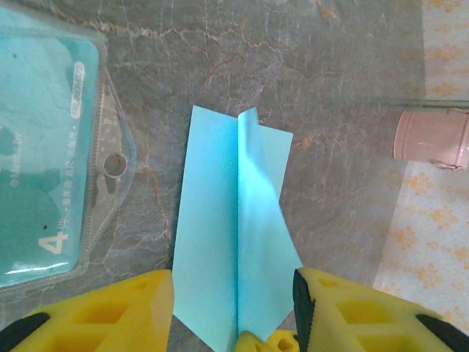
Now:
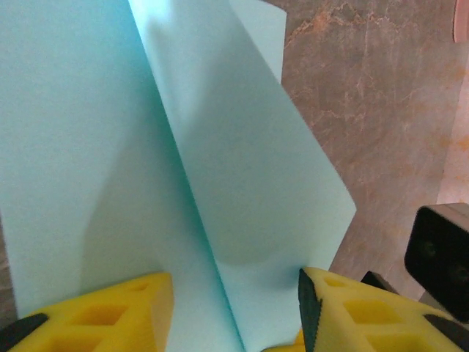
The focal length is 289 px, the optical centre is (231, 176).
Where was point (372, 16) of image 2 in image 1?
[336, 140]
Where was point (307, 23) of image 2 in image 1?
[299, 143]
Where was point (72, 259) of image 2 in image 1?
[176, 244]
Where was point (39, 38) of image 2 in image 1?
[198, 145]
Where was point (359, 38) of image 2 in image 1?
[327, 152]
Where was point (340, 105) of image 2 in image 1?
[310, 191]
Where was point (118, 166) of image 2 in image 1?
[204, 203]
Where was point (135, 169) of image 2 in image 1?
[210, 207]
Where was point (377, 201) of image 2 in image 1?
[326, 264]
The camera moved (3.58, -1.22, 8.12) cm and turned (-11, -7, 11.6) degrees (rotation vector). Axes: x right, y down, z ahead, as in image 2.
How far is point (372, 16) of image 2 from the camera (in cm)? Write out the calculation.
Match in image 1: (336, 140)
Lens distortion: small
Corrected for the turn = (336, 140) rotated by (11, 7, -11.6) degrees = (368, 51)
Parallax in y = 51 - 16 = 35 px
Pixels from centre = 51 - 176 = -125 px
Depth = (focal length * move down - pixels from centre * move ahead) / parallax = (289 * (-1.22) - (-125) * 8.12) / 35 = (-352.58 - (-1015)) / 35 = 662.42 / 35 = 18.9 cm
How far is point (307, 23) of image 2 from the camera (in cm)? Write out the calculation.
Match in image 1: (299, 143)
Lens distortion: small
Corrected for the turn = (299, 143) rotated by (11, 7, -11.6) degrees = (327, 65)
Parallax in y = 65 - 23 = 42 px
Pixels from centre = 65 - 176 = -111 px
Depth = (focal length * move down - pixels from centre * move ahead) / parallax = (289 * (-1.22) - (-111) * 8.12) / 42 = (-352.58 - (-901.32)) / 42 = 548.74 / 42 = 13.1 cm
